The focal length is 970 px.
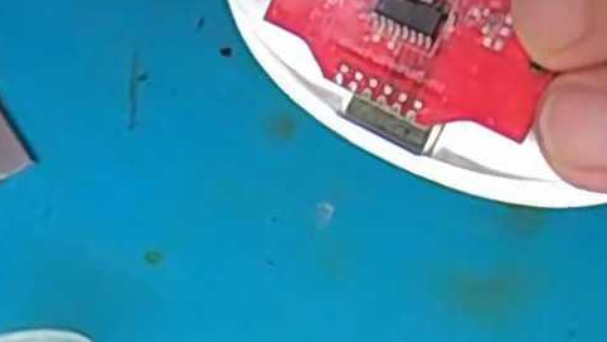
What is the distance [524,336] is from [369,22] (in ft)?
0.17

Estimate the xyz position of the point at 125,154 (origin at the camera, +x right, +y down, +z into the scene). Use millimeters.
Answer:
(-28, -3, 153)

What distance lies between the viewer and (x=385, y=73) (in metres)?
0.13

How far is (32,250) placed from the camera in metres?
0.14

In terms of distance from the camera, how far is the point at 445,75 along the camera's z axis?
0.13m

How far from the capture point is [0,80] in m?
0.16

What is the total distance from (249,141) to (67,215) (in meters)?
0.03

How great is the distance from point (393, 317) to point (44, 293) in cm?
5.0

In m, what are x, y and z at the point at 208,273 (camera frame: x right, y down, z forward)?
(-0.014, 0.015, 0.143)

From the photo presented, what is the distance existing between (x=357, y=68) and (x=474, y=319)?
0.133 ft

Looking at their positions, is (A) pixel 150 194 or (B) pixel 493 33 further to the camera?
(A) pixel 150 194

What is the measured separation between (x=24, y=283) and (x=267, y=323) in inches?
1.39

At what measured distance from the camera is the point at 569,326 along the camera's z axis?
141 millimetres

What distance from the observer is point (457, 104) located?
0.420ft

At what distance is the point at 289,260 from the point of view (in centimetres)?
14.5

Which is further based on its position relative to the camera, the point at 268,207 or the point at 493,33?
the point at 268,207

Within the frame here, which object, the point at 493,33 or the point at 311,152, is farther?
the point at 311,152

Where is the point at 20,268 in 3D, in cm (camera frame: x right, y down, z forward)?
(-4.1, 1.4, 14.3)

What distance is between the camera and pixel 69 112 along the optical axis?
0.15m

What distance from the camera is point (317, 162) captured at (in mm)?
152
